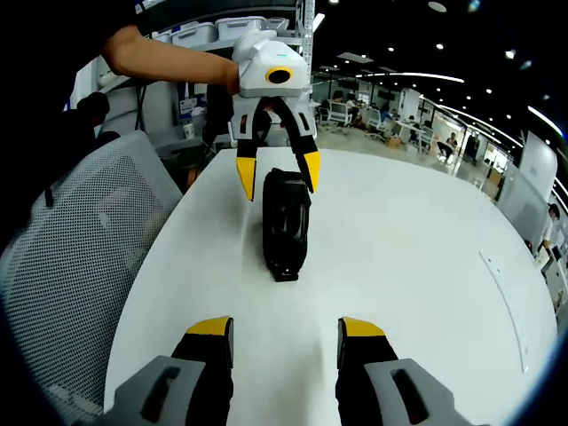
farther from camera: pixel x=286, y=381 or the case at x=286, y=223?
The case at x=286, y=223
If I'm looking through this camera, how far away is pixel x=343, y=99?
~4.25 m
Pixel x=378, y=147 is less than 5 m from camera, true? (yes/no)
Yes
